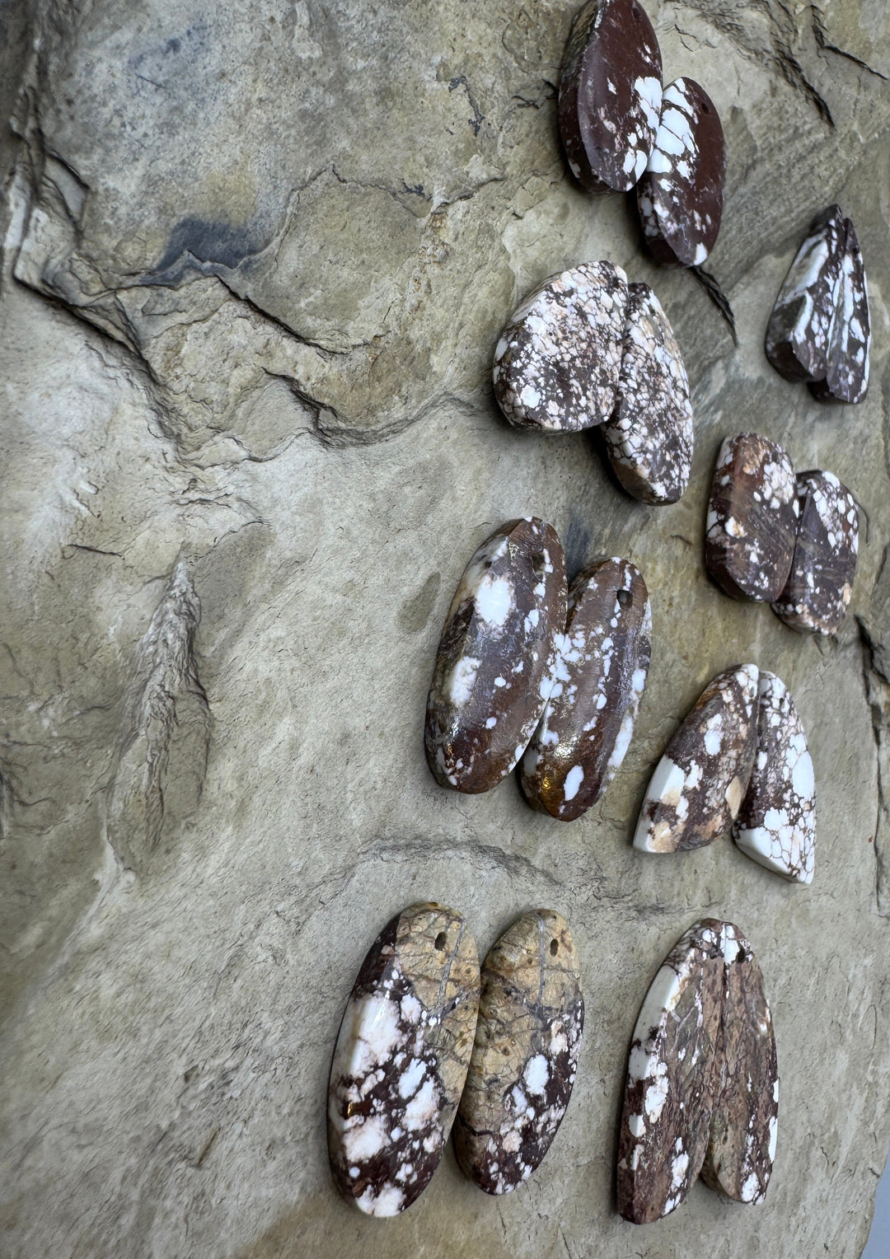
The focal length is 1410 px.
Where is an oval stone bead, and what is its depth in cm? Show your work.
Pixel: (403, 1059)
Edges: (367, 1213), (436, 905)
Span in pixels = √((436 - 367)² + (1213 - 905)²) = 316 px
Real span ≈ 3.1 cm
Depth = focal length · real span / span in pixels = 1410 · 3.1 / 316 = 13.8 cm
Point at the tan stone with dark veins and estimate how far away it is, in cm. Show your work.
Pixel: (520, 1053)
Edges: (495, 1191), (548, 909)
Span in pixels = √((548 - 495)² + (1191 - 909)²) = 287 px
Real span ≈ 3.1 cm
Depth = focal length · real span / span in pixels = 1410 · 3.1 / 287 = 15.2 cm
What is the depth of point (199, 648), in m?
0.129
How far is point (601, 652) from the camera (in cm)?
15.2
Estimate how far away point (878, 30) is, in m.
0.184
